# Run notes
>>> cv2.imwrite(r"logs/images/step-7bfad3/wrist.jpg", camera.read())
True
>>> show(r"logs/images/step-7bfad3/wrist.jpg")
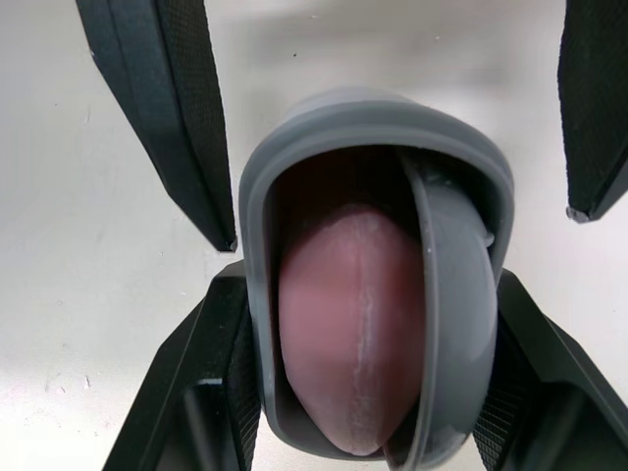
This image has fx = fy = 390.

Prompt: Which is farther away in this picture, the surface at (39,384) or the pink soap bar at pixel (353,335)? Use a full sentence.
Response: Between the pink soap bar at pixel (353,335) and the surface at (39,384), the one that lies farther from the camera is the surface at (39,384).

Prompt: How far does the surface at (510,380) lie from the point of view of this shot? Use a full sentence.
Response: In this image, the depth of the surface at (510,380) is roughly 6.0 centimeters.

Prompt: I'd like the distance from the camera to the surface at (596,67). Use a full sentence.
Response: Judging by eye, the surface at (596,67) is 7.4 centimeters from the camera.

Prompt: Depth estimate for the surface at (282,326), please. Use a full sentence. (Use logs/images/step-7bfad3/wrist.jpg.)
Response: Looking through the camera, the surface at (282,326) is about 6.2 centimeters away.

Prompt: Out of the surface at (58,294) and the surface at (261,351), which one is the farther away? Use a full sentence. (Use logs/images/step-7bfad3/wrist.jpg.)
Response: Of the surface at (58,294) and the surface at (261,351), the camera is farther from the surface at (58,294).

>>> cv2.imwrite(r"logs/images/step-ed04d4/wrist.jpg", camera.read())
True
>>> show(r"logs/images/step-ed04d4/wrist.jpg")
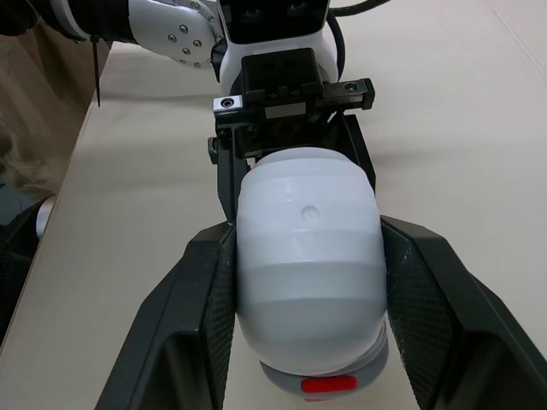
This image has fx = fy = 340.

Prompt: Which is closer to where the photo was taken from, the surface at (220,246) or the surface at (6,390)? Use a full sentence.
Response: Comparing the surface at (220,246) and the surface at (6,390), the smaller distance from the camera belongs to the surface at (220,246).

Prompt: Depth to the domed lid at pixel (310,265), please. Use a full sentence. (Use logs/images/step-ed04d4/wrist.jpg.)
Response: The distance between the lens and the domed lid at pixel (310,265) is 7.8 centimeters.

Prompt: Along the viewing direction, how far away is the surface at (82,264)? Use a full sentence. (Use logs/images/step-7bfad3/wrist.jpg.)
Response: The z-distance from the camera to the surface at (82,264) is 14.0 centimeters.

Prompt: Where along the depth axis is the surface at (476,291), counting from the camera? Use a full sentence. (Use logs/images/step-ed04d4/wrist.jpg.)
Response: The z-distance from the camera to the surface at (476,291) is 6.2 centimeters.

